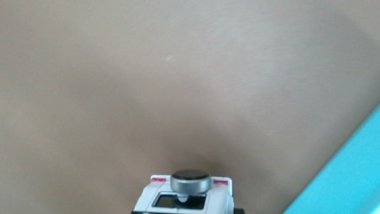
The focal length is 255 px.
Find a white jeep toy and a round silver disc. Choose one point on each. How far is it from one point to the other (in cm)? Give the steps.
White jeep toy: pixel (185, 210), depth ≈ 12.2 cm
Round silver disc: pixel (191, 181), depth ≈ 13.3 cm
Offset in the image plane ≈ 1.2 cm
Depth offset = 13.3 - 12.2 = 1.1 cm
Total distance = sqrt(offset in the image plane^2 + depth offset^2) = sqrt(1.2^2 + 1.1^2) = 1.6 cm
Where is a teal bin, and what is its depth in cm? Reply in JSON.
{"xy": [363, 187], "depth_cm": 19.2}
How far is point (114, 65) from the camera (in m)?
0.244
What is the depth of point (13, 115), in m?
0.256
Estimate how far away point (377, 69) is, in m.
0.236
